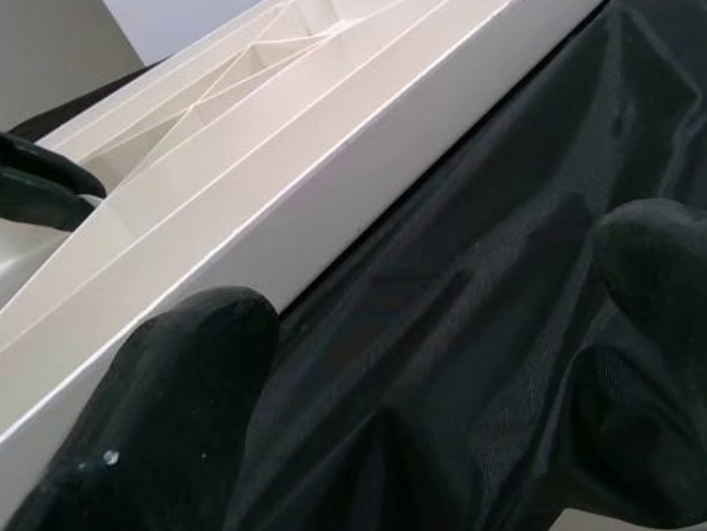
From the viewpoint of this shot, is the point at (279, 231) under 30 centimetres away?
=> yes
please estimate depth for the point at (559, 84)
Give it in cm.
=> 18.5 centimetres
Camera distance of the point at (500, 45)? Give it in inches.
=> 8.1 inches
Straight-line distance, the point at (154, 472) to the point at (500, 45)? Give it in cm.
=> 18.7 centimetres
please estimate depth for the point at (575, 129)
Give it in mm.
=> 172 millimetres
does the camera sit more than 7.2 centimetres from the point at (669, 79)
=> yes
